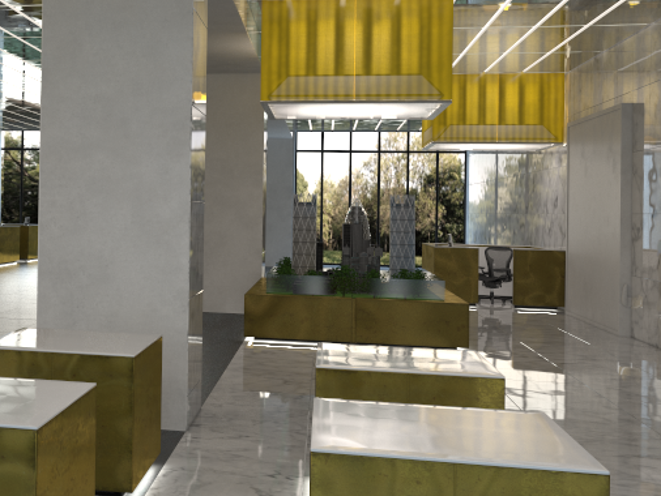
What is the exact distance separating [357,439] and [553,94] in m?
25.4

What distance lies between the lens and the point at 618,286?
79.8 ft

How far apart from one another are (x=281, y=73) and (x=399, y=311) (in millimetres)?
4441

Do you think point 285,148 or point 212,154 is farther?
point 285,148

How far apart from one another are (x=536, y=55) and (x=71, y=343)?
19.8 m

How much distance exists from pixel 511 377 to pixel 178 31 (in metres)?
8.05

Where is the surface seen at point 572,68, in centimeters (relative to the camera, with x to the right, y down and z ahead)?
(560, -437, 2936)

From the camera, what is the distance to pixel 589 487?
18.1 feet

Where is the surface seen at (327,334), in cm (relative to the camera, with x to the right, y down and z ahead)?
(-11, 147, 1984)

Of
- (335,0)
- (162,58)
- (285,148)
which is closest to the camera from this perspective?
(162,58)

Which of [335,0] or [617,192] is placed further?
[617,192]

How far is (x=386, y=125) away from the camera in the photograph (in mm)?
47661

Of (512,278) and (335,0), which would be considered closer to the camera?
(335,0)

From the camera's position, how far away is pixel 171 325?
1158 cm

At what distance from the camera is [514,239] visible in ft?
126

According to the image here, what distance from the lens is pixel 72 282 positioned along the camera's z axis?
11.6m

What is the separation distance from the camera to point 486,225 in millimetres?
44531

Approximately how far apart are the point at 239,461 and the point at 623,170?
51.0 feet

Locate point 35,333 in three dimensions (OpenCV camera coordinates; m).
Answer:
(-2.53, 0.77, 9.56)

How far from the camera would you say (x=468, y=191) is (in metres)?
50.1

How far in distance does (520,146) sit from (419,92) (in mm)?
13012

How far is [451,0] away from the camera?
19331 millimetres

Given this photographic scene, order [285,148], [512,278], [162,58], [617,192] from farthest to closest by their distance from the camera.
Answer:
[285,148], [512,278], [617,192], [162,58]
